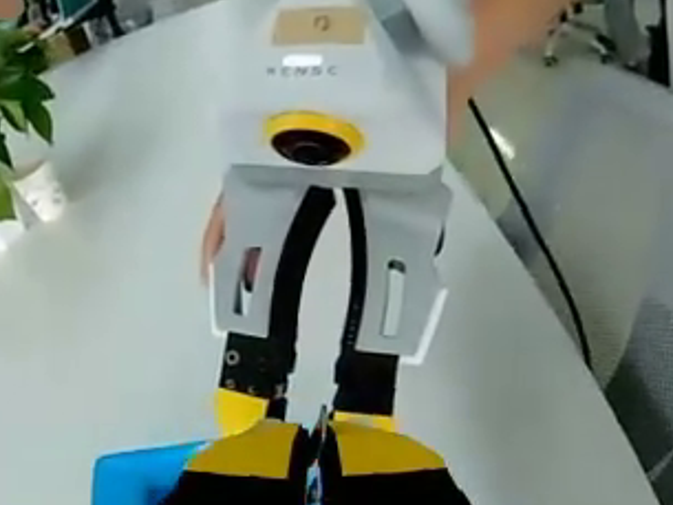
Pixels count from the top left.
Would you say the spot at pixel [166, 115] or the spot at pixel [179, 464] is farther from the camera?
the spot at pixel [166, 115]
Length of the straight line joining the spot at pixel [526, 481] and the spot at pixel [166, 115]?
747 mm
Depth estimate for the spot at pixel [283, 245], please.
171 mm
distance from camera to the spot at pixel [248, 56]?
113 mm
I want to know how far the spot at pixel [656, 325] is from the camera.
265 mm
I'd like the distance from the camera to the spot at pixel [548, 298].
347 mm
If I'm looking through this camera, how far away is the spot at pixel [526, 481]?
243 mm
